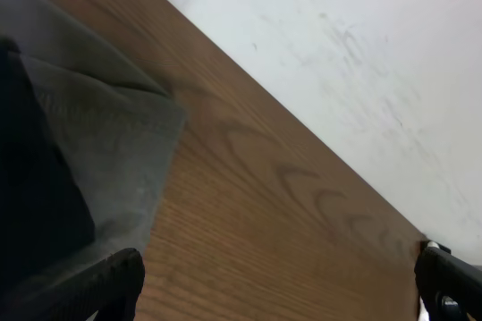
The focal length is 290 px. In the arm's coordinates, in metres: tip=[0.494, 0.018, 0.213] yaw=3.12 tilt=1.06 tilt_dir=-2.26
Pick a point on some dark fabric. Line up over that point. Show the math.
Dark fabric: at (43, 225)
Spot straight below the gripper: (101, 252)
Gap right in the picture ≈ -0.038 m
Gap up in the picture ≈ 0.016 m
Picture right, in the arm's axes = (cos(yaw), sin(yaw)) = (cos(3.12), sin(3.12)) = (-1.000, 0.022)
Picture up, in the arm's axes = (-sin(yaw), cos(yaw)) = (-0.022, -1.000)
Move = gap right * picture right + gap up * picture up = -0.038 * (-1.000, 0.022) + 0.016 * (-0.022, -1.000) = (0.038, -0.017) m
Target = tip + move = (0.494, 0.018) + (0.038, -0.017) = (0.532, 0.001) m
Distance to move = sqrt(0.038^2 + (-0.017)^2) = 0.042 m
Lined up before the move (within 0.02 m)? 0.042 >= 0.02, so no
